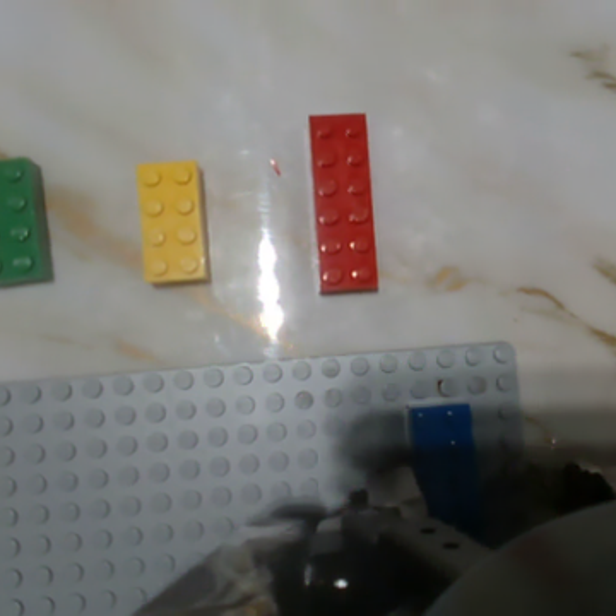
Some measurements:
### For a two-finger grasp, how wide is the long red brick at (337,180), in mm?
16 mm.

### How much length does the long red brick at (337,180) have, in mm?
49 mm.

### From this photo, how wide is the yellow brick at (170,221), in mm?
17 mm.

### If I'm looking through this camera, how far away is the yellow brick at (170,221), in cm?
20.8 cm.

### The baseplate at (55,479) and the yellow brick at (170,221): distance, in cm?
7.6 cm.

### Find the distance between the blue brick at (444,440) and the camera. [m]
0.207 m.

